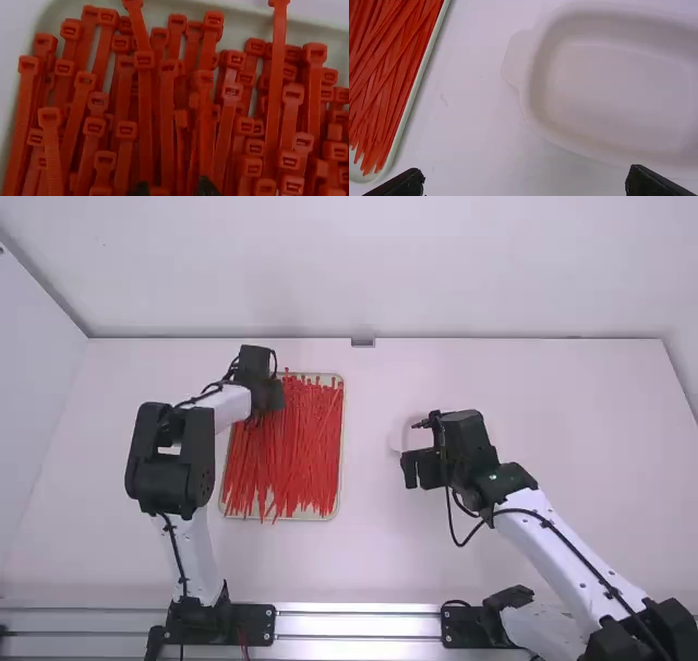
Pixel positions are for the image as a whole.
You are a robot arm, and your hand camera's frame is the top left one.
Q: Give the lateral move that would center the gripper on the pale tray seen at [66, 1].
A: 54 millimeters to the left
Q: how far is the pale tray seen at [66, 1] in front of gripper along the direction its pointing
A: about 64 millimeters
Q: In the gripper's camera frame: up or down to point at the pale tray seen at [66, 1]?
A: up
